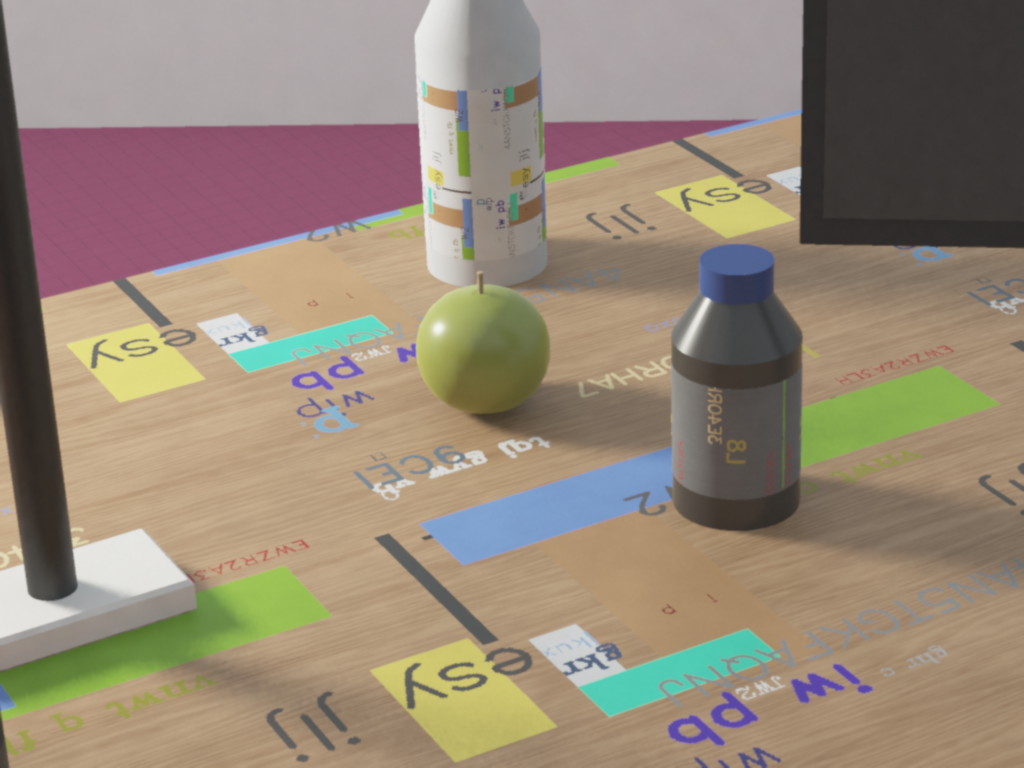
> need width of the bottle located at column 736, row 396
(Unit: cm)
5.3 centimeters
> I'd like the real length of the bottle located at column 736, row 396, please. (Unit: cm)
11.8 centimeters
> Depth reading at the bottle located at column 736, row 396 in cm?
107.0 centimeters
